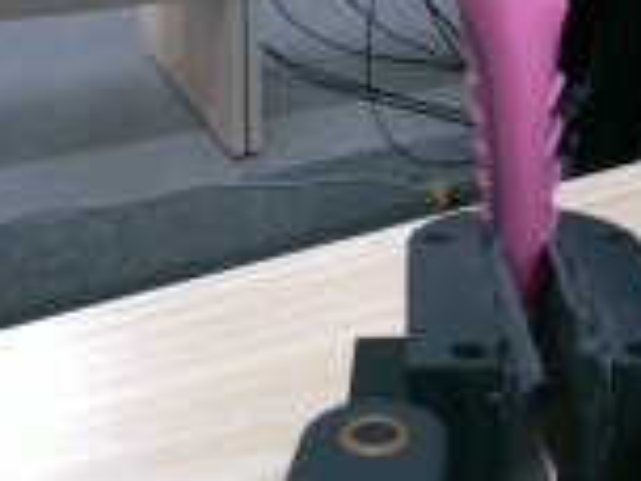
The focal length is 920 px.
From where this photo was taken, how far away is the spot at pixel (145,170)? 179.7 centimetres
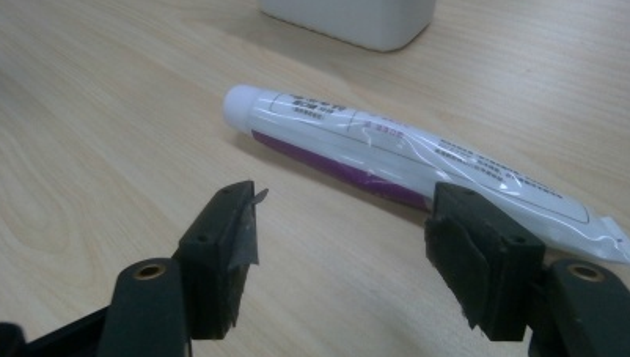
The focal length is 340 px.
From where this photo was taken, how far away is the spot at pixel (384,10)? 22.0 centimetres
